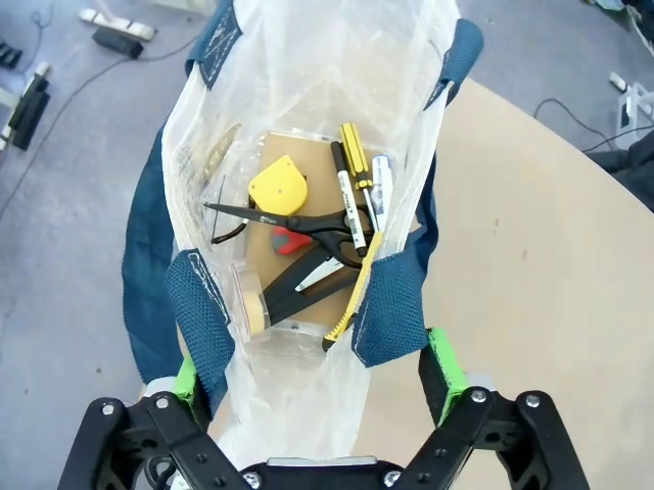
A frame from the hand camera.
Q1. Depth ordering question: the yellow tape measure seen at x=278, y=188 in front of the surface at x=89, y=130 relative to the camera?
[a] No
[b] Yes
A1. b

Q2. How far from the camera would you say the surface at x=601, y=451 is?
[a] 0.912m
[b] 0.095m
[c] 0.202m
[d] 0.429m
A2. d

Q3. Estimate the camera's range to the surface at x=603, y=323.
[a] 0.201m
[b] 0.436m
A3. b

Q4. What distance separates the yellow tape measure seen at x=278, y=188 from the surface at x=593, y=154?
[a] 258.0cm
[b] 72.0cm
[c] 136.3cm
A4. c

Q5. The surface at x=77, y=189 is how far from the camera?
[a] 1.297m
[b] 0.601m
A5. a

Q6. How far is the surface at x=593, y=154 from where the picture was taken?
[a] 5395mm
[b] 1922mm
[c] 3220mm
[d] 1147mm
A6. d

